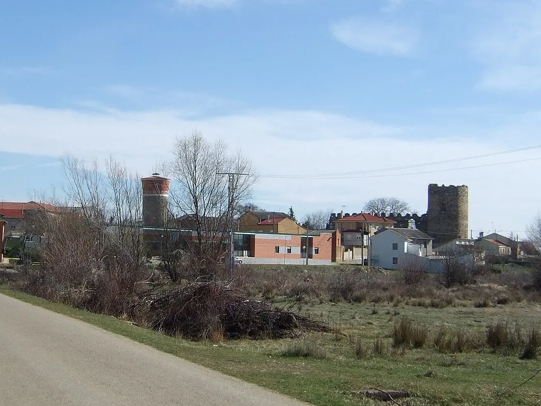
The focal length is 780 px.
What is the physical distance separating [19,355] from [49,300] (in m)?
17.4

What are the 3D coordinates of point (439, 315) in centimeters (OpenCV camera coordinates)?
(781, 519, 3780)

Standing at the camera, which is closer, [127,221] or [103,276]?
[103,276]

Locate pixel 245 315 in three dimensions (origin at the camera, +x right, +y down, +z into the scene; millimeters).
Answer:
(-879, 3781, 26560)

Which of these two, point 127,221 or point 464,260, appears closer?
point 127,221

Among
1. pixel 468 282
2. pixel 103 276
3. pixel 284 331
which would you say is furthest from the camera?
pixel 468 282

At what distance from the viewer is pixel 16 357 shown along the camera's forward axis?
14259 millimetres

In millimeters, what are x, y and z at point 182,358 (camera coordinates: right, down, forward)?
(-1811, 3161, 16072)

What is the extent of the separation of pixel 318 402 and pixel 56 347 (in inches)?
266

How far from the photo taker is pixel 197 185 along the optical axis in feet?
184

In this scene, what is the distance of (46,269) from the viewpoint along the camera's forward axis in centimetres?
3663

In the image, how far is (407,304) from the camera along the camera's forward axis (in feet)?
146

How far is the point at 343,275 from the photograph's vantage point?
60.6 metres

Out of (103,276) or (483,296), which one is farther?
(483,296)

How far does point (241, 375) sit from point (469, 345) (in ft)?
38.5

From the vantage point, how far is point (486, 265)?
7660 cm

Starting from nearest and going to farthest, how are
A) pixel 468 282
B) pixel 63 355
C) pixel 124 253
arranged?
pixel 63 355, pixel 124 253, pixel 468 282

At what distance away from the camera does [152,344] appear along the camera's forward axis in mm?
17990

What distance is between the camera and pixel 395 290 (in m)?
51.3

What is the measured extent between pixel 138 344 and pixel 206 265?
14.7 m

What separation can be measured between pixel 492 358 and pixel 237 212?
34189 mm

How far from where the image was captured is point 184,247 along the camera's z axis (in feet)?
168

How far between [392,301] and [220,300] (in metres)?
21.5
